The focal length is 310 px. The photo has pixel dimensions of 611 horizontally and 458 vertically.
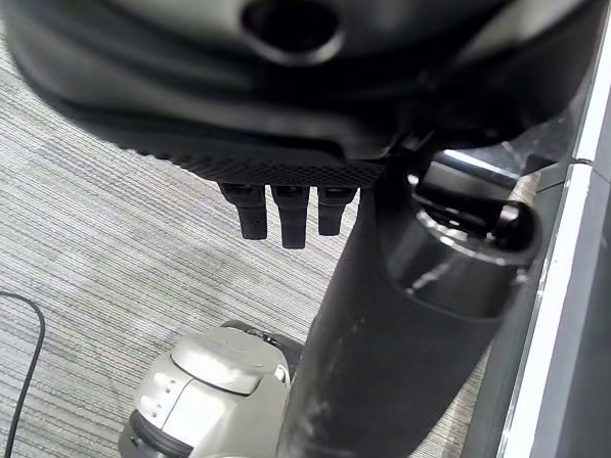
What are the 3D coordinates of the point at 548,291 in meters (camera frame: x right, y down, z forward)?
(0.447, 0.116, 0.535)

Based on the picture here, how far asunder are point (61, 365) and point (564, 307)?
0.812 meters

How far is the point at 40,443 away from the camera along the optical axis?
1.382 ft

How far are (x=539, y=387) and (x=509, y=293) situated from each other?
0.601 meters

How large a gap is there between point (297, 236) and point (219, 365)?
0.122m

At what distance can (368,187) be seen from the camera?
0.268ft

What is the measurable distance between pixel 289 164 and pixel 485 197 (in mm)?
44

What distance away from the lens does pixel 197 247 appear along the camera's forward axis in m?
0.506

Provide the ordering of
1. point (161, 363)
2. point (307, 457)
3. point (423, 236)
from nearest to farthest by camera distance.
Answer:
point (423, 236), point (307, 457), point (161, 363)

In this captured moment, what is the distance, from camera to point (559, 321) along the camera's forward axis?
1.691 feet

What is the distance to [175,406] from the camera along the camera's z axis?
0.207 metres

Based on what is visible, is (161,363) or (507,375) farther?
(507,375)

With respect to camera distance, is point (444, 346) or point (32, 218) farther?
point (32, 218)

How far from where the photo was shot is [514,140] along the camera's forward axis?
0.059 m

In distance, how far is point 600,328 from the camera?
0.535 metres

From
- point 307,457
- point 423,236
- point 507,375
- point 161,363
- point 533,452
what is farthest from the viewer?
point 507,375

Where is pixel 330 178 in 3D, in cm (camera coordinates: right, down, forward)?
(0.6, -1.3, 8.1)

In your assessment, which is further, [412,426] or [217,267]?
[217,267]

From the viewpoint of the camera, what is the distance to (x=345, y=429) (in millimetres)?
83

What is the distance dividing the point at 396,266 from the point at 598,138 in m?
0.881

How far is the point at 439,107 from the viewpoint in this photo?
0.178 ft

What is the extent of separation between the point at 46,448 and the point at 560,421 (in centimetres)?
77.7

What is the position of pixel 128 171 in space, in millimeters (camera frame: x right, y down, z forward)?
(-272, -88, 504)
